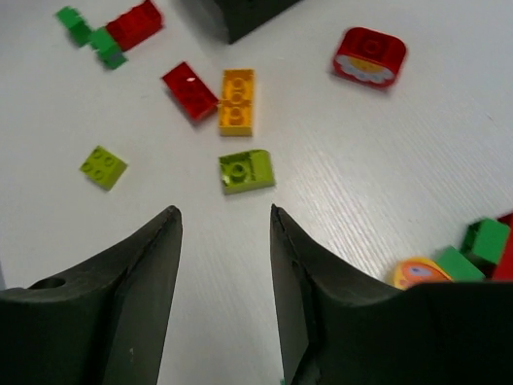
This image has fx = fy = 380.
With x set to the lime brick at (103, 167)'s center column, would img[:, x:] contain the orange-yellow brick at (235, 104)'s center?

yes

Which would a vertical shutter slit moving right-to-left across the frame expose first, the orange-yellow brick at (235, 104) or the lime brick at (103, 167)?

the orange-yellow brick

